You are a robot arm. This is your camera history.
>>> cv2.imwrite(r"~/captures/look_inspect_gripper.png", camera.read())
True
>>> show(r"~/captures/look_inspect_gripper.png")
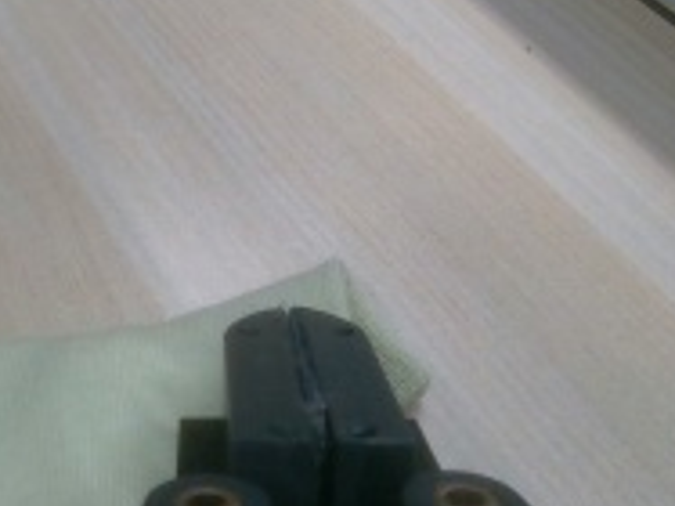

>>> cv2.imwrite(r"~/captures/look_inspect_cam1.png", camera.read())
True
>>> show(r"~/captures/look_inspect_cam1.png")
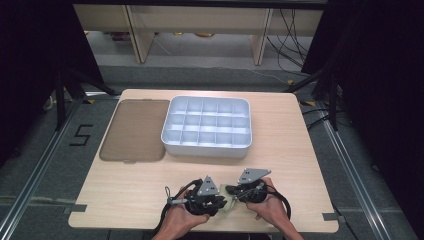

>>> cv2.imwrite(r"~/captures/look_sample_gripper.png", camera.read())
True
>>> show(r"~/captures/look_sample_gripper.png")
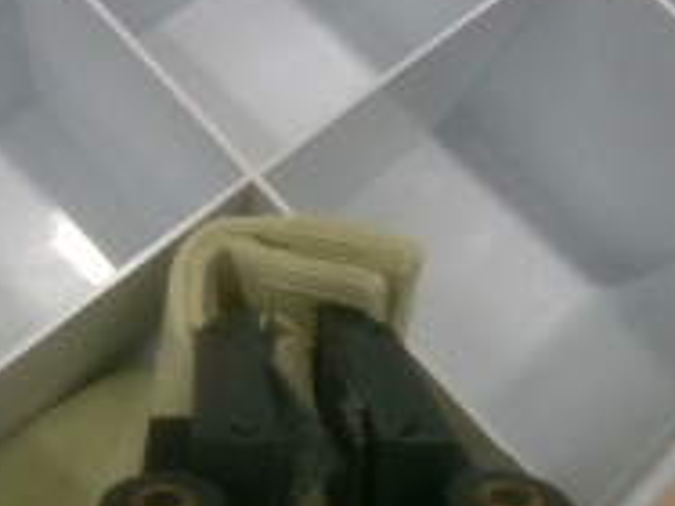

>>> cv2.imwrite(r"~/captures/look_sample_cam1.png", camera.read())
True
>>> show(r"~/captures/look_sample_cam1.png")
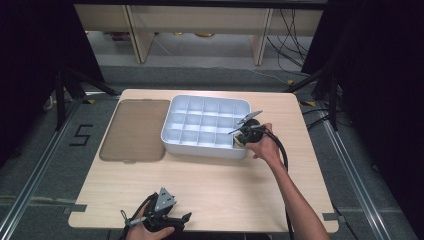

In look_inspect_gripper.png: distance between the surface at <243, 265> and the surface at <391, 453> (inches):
3.4
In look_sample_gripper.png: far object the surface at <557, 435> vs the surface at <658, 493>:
surface at <557, 435>
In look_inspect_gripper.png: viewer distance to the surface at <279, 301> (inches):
5.9
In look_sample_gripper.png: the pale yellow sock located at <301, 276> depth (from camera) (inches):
3.9
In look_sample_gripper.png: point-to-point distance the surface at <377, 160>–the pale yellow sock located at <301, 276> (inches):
2.9
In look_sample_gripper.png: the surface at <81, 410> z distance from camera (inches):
4.8
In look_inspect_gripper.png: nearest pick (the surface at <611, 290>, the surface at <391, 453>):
surface at <391, 453>
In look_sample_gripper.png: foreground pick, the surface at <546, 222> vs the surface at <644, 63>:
surface at <644, 63>
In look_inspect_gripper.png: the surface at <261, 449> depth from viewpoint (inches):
2.8
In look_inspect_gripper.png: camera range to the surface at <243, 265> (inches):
6.1
